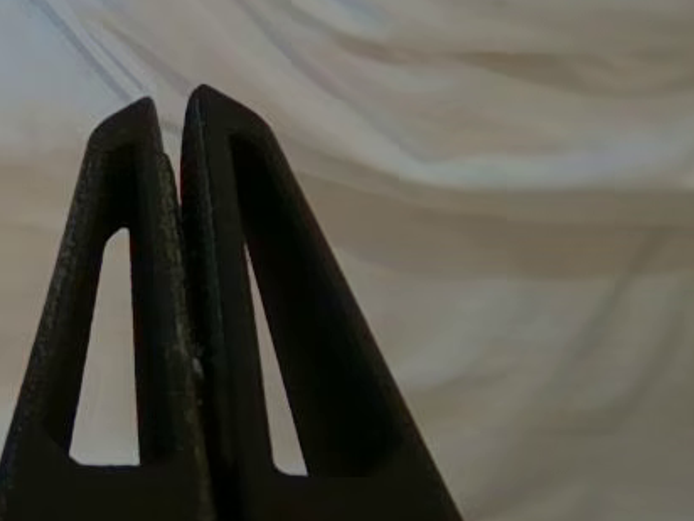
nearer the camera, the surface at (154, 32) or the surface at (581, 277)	surface at (154, 32)
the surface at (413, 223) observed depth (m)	0.467
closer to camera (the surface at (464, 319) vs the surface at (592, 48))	surface at (592, 48)
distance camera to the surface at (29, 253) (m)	0.479
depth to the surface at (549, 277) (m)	0.484
